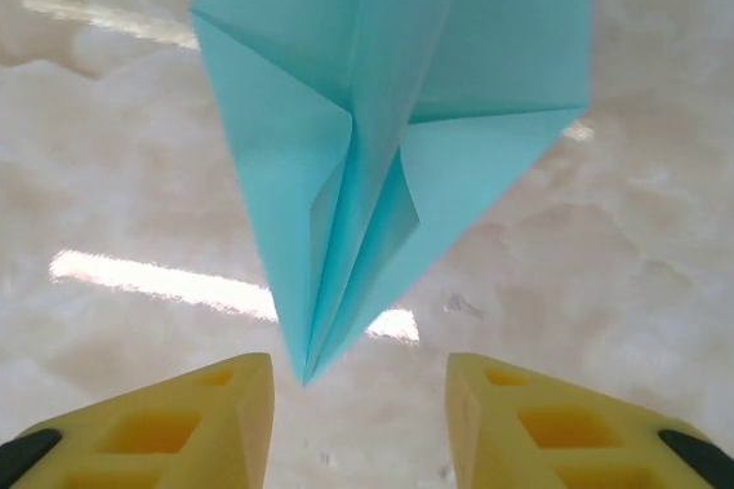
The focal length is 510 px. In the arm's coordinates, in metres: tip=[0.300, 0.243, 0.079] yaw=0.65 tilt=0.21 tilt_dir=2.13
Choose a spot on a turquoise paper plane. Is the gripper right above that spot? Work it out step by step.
Turquoise paper plane: at (392, 17)
Going straight down, the gripper lands at: (354, 237)
Error right in the picture ≈ 0.011 m
Error up in the picture ≈ 0.069 m
Picture right, in the arm's axes = (cos(yaw), sin(yaw)) = (cos(0.65), sin(0.65)) = (0.796, 0.605)
Picture up, in the arm's axes = (-sin(yaw), cos(yaw)) = (-0.605, 0.796)
Move = error right * picture right + error up * picture up = 0.011 * (0.796, 0.605) + 0.069 * (-0.605, 0.796) = (-0.033, 0.062) m
Target = tip + move = (0.300, 0.243) + (-0.033, 0.062) = (0.267, 0.305) m
Distance to move = sqrt((-0.033)^2 + 0.062^2) = 0.070 m
Lined up (within 0.02 m)? 0.070 >= 0.02, so no
